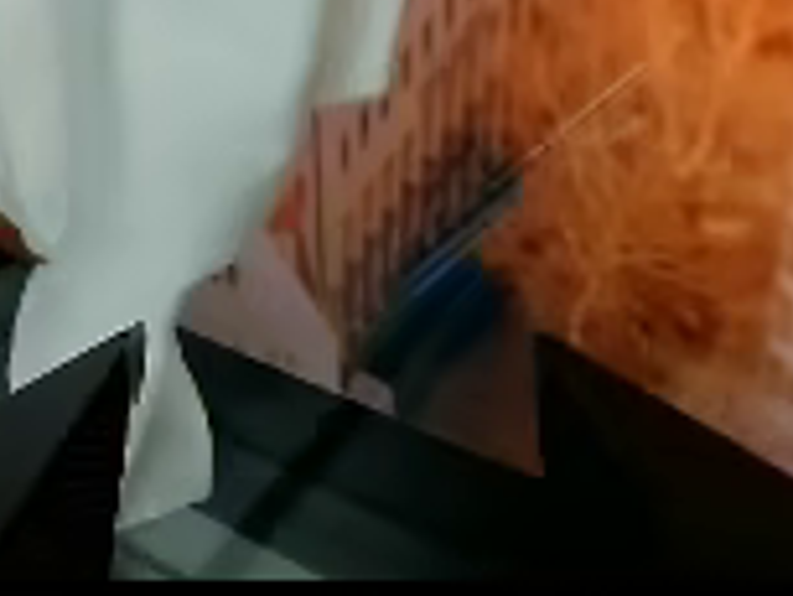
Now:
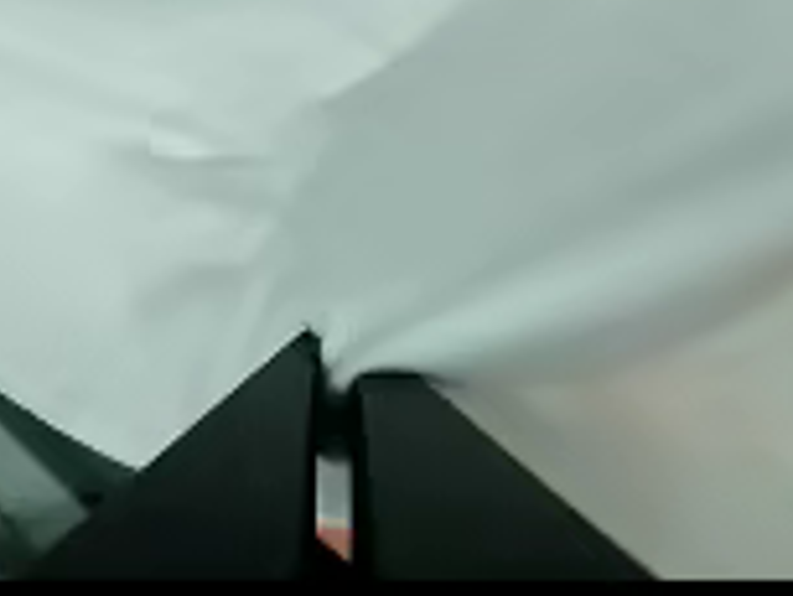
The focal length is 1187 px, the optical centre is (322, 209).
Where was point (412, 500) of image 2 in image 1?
on the gripper
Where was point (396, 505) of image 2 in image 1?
on the gripper
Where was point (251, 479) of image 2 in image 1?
on the gripper
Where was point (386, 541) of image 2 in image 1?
on the gripper
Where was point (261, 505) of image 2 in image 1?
on the gripper
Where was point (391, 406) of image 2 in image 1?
on the gripper
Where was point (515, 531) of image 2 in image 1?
on the gripper
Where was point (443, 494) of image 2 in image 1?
on the gripper
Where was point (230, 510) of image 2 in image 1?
on the gripper
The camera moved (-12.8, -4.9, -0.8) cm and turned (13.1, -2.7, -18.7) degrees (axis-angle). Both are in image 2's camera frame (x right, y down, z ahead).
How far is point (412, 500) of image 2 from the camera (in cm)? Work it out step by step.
Same point in image 1: it moves with the camera, so can't triangulate
Depth by eye ≈ 13.7 cm
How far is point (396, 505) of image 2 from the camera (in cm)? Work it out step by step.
Same point in image 1: it moves with the camera, so can't triangulate
Depth by eye ≈ 13.6 cm
